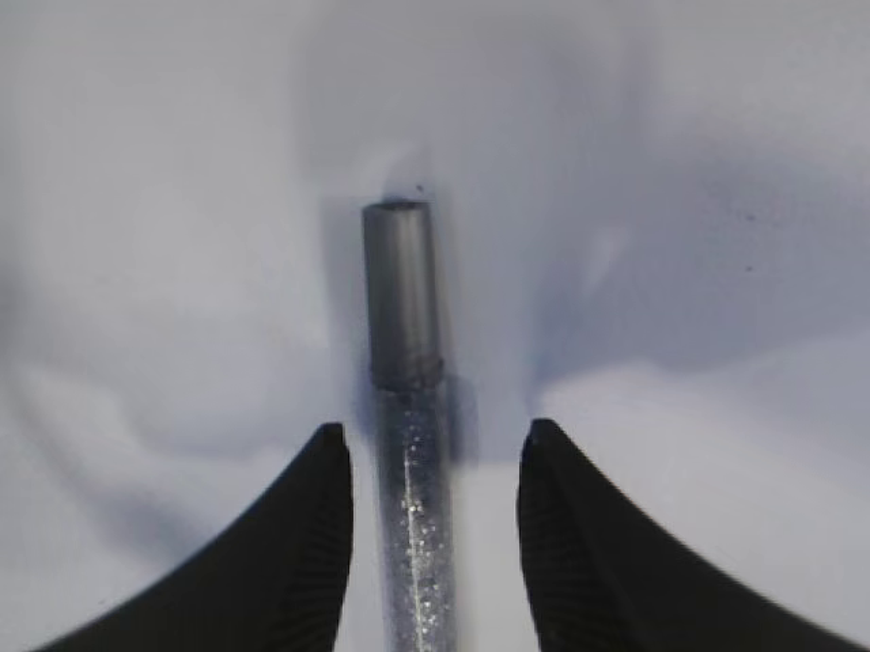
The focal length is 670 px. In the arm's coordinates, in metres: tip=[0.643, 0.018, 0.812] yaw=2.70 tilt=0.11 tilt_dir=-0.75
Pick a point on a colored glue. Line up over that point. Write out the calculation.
Colored glue: at (408, 461)
Spot straight below the gripper: (432, 430)
Gap right in the picture: about -0.005 m
Gap up in the picture: about -0.007 m
Picture right, in the arm's axes = (cos(yaw), sin(yaw)) = (cos(2.70), sin(2.70)) = (-0.904, 0.427)
Picture up, in the arm's axes = (-sin(yaw), cos(yaw)) = (-0.427, -0.904)
Move = gap right * picture right + gap up * picture up = -0.005 * (-0.904, 0.427) + (-0.007) * (-0.427, -0.904) = (0.008, 0.004) m
New position = tip + move = (0.643, 0.018) + (0.008, 0.004) = (0.651, 0.022) m
Distance to move = sqrt(0.008^2 + 0.004^2) = 0.009 m
Lined up before the move (within 0.02 m)? 0.009 < 0.02, so yes
